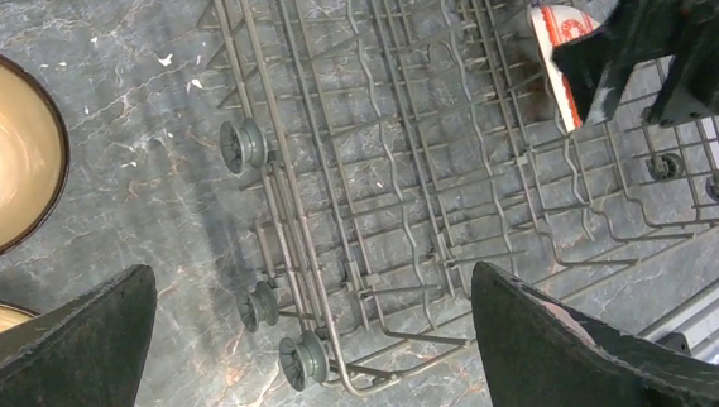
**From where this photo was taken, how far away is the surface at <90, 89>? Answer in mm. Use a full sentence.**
The depth of the surface at <90, 89> is 334 mm.

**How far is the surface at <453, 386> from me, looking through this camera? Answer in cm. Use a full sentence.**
The surface at <453, 386> appears at a camera distance of 44.5 cm.

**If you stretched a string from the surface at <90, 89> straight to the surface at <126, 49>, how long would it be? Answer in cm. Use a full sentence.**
The direct distance between the surface at <90, 89> and the surface at <126, 49> works out to 3.7 cm.

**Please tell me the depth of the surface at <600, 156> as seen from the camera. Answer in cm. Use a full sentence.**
In camera coordinates, the surface at <600, 156> has a depth of 57.9 cm.

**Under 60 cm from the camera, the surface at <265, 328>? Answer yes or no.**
yes

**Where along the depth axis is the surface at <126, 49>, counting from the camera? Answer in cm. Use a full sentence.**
The camera is separated from the surface at <126, 49> by 34.9 cm.

